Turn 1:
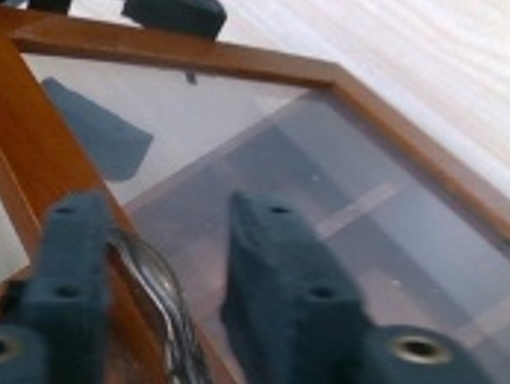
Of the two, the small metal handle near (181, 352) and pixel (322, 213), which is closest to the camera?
the small metal handle near (181, 352)
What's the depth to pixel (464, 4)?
16.1 in
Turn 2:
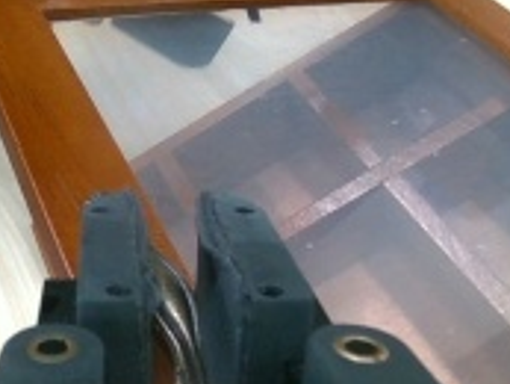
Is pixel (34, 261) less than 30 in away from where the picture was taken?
yes
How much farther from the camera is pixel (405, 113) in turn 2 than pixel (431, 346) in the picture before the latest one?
5.8 in
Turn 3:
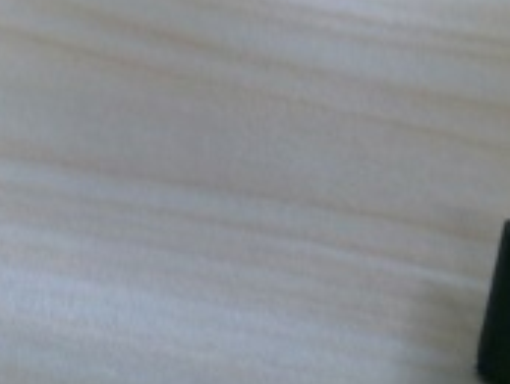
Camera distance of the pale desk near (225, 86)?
5.2 in
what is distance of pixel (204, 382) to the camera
4.2 in
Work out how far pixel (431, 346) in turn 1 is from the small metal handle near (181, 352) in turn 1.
1.5 in
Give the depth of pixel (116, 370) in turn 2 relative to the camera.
3.0 in
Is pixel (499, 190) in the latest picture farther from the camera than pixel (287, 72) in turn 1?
no
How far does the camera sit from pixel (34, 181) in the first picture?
5.8 in
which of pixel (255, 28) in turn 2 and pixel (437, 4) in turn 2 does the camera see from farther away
pixel (437, 4) in turn 2
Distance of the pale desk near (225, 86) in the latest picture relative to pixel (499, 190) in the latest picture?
2.2 in
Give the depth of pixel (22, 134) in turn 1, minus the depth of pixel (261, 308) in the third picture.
1.9 in
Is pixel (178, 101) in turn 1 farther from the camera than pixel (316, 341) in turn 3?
yes
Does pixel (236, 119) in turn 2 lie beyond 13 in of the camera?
no
